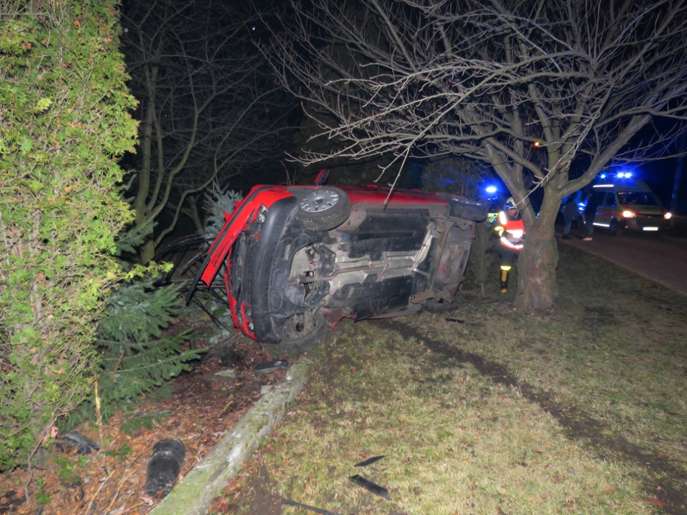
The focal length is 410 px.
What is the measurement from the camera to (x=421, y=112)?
8.11 meters

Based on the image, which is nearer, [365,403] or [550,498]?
[550,498]

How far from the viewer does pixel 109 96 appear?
3.16m

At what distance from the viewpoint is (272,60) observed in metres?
10.7

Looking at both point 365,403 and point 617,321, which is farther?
point 617,321

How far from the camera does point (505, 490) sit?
3.13 meters

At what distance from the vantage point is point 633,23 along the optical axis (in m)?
4.21

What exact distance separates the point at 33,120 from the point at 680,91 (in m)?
6.93

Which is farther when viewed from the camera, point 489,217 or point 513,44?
point 489,217

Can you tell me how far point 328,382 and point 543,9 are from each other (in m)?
6.44

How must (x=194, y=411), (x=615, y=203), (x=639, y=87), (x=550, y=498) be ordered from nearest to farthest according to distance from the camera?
(x=550, y=498) < (x=194, y=411) < (x=639, y=87) < (x=615, y=203)

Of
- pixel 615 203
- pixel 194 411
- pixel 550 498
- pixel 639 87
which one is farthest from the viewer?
pixel 615 203

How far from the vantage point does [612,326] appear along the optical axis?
6.42 metres

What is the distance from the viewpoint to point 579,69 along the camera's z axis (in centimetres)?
529

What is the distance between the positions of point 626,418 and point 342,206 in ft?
11.7

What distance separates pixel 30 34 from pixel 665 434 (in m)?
5.95

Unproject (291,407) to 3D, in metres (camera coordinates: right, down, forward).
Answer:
(-0.55, 1.57, 4.26)

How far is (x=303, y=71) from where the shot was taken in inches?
296

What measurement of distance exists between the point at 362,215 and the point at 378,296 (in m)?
1.19

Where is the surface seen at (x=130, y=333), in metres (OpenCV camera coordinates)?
(-2.07, 0.74, 3.91)

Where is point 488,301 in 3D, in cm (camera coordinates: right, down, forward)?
(276, 84, 782)

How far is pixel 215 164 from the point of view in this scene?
9.32 meters

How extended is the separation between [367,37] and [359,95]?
1217mm
